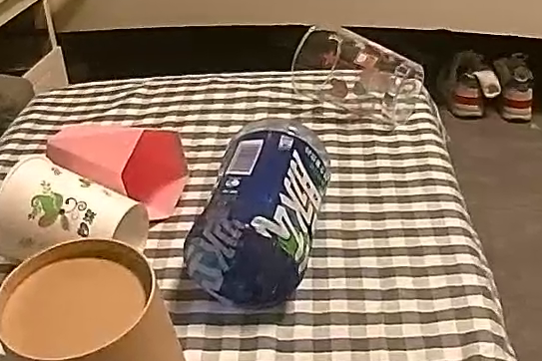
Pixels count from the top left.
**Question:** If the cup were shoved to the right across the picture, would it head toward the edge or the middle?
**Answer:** the middle

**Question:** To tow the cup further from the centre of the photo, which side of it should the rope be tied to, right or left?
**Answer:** left

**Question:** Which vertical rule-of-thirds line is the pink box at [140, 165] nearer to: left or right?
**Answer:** left

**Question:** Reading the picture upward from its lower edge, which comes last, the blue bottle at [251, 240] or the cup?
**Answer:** the blue bottle

